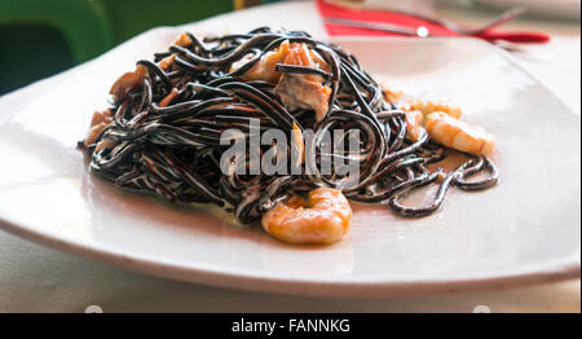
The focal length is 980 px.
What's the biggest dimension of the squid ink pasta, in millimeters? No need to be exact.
165 mm
